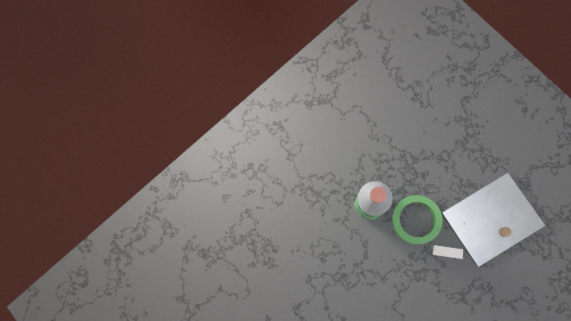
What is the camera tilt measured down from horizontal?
78 deg

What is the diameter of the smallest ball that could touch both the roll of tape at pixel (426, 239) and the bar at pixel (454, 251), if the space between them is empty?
1.3 cm

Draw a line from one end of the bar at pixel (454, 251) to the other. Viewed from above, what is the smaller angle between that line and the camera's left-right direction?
8 deg

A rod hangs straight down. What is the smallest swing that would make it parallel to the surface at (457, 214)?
90 deg

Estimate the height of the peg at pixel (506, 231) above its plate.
1.7 cm

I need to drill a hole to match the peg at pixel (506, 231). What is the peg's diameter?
2.1 cm

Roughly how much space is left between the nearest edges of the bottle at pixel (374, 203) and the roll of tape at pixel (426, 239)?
1.9 cm

